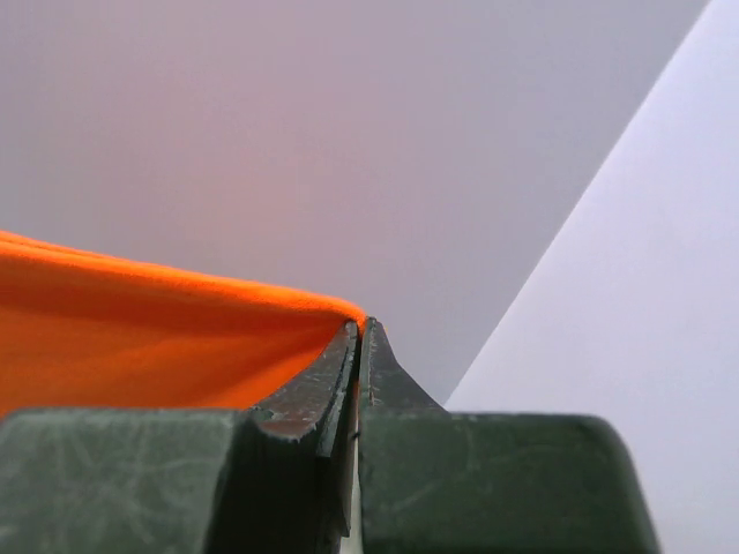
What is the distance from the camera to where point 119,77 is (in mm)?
567

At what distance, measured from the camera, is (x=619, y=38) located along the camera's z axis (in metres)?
0.500

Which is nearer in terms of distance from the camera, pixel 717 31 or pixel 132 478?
pixel 132 478

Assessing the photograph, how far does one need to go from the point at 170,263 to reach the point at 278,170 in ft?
0.789

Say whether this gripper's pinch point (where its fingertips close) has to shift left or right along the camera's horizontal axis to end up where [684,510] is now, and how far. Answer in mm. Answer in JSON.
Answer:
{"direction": "right", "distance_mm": 225}

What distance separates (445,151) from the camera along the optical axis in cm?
58.8

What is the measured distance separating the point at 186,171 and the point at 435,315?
42.3 cm

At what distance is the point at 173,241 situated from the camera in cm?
68.1

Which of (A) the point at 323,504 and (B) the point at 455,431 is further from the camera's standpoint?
(A) the point at 323,504

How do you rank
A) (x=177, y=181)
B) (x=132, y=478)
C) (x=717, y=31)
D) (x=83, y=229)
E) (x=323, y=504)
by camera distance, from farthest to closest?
(x=83, y=229)
(x=177, y=181)
(x=717, y=31)
(x=323, y=504)
(x=132, y=478)

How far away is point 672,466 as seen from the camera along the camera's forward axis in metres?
0.344

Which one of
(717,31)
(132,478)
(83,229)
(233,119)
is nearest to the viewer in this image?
(132,478)

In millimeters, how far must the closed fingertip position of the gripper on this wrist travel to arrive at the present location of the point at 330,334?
15

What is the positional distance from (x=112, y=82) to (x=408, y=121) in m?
0.378

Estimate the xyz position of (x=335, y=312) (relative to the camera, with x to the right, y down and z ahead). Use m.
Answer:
(-0.014, 0.013, 0.154)

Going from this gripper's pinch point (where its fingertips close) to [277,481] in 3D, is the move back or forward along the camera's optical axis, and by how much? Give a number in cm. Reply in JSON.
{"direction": "back", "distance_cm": 10.3}

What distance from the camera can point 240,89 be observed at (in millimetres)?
568

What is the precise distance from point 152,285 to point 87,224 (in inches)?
25.28

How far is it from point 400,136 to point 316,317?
47.2 centimetres

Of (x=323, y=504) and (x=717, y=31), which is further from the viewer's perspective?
(x=717, y=31)

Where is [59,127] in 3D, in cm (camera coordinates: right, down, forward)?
(-42.7, -19.6, 60.1)

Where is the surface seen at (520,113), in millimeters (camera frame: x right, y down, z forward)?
(174, -197, 555)

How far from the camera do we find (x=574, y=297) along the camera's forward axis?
53.8cm

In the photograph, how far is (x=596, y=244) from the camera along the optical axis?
1.735 feet

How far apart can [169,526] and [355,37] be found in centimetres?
58.1

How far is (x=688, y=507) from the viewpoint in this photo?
32.0cm

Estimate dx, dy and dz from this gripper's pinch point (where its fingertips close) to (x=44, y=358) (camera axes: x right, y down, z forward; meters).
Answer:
(-0.113, 0.011, 0.010)
